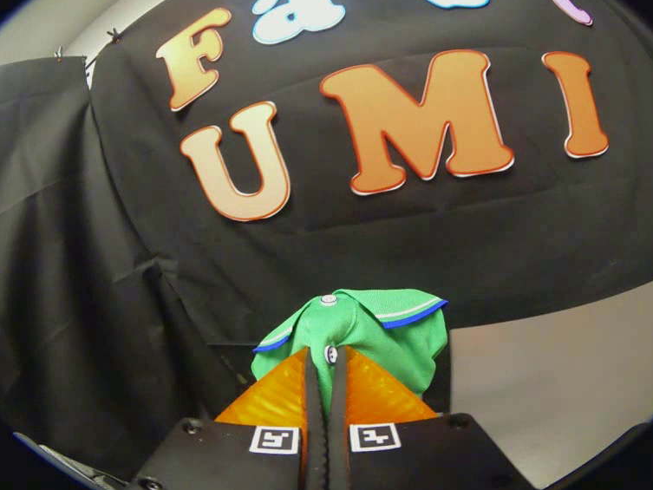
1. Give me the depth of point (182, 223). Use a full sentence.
The camera is separated from point (182, 223) by 78.1 centimeters.
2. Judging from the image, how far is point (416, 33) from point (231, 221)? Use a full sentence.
The segment joining point (416, 33) and point (231, 221) has a length of 69.2 centimeters.
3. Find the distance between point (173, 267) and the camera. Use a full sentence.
The image puts point (173, 267) at a depth of 78.6 centimeters.
